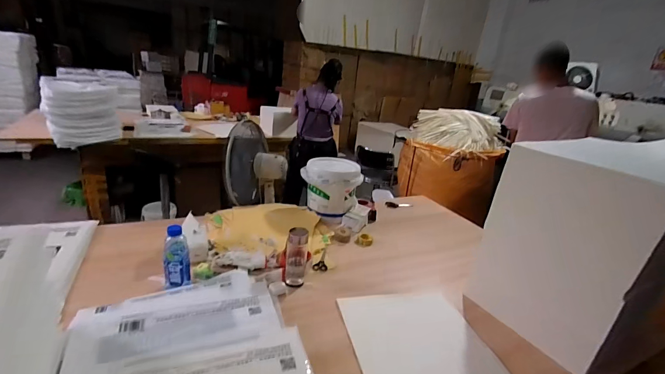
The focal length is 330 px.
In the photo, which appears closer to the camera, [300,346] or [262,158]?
[300,346]

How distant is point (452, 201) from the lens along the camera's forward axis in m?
2.29

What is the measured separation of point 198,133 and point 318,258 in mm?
1976

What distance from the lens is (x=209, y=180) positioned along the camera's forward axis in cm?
255.9

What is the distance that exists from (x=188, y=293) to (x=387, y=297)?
0.57 metres

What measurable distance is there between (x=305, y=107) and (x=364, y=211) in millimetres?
1384

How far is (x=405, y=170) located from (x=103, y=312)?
208.1 centimetres

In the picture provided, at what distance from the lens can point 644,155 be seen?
1004mm

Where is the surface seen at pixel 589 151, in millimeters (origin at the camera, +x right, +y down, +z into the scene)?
(948, -131, 1215)

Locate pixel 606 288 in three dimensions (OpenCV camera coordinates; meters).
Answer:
(0.664, 0.246, 0.798)

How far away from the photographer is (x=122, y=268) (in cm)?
101.8

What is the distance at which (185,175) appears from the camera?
247.0cm

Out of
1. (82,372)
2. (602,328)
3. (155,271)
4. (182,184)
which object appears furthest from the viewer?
(182,184)

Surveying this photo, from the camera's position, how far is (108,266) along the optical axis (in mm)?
1016

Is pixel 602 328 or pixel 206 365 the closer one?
pixel 206 365

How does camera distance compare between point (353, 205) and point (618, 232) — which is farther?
point (353, 205)

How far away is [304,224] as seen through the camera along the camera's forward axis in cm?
138.0

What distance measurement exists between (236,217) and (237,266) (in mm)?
380

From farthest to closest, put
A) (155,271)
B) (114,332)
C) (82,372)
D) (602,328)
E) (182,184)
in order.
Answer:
1. (182,184)
2. (155,271)
3. (602,328)
4. (114,332)
5. (82,372)

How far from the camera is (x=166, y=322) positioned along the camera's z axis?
784mm

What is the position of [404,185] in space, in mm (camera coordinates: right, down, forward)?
(541, -11, 2484)

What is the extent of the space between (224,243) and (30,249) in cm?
66.0

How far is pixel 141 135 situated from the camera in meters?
2.47
